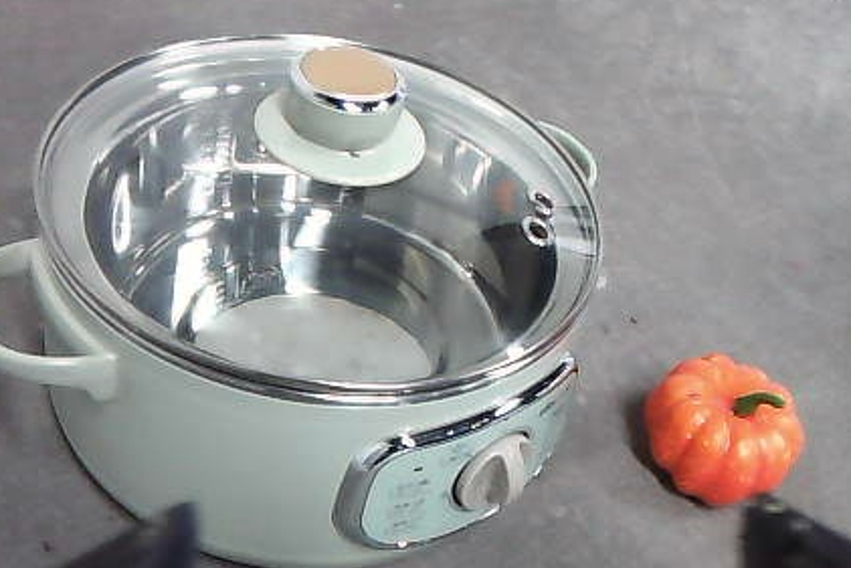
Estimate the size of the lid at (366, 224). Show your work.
Physical span ~ 23.5 cm
Edges: (37, 177), (597, 257)
Span in the image = sqrt((597 - 37)**2 + (257 - 177)**2) = 566 px
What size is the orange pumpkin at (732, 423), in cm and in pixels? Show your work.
Physical span ~ 7.9 cm
Edges: (652, 452), (793, 402)
Span in the image = sqrt((793 - 652)**2 + (452 - 402)**2) = 150 px
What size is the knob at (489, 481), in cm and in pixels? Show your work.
Physical span ~ 3.8 cm
Edges: (464, 507), (528, 443)
Span in the image = sqrt((528 - 464)**2 + (507 - 443)**2) = 91 px
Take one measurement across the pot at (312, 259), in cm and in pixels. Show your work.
Physical span ~ 24.2 cm
Edges: (40, 168), (560, 428)
Span in the image = sqrt((560 - 40)**2 + (428 - 168)**2) = 581 px
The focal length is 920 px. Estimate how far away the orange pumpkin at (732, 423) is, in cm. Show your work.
Distance from the camera = focal length * physical span / span in the image = 920 * 7.9 / 150 = 48.5 cm
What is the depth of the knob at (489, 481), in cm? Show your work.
Distance from the camera = focal length * physical span / span in the image = 920 * 3.8 / 91 = 38.4 cm
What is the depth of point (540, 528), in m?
0.47
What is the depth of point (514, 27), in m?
0.85
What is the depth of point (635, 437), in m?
0.53
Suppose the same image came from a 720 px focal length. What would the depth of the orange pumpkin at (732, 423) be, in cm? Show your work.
Distance from the camera = focal length * physical span / span in the image = 720 * 7.9 / 150 = 37.9 cm
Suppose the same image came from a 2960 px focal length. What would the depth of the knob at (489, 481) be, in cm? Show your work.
Distance from the camera = focal length * physical span / span in the image = 2960 * 3.8 / 91 = 123.6 cm
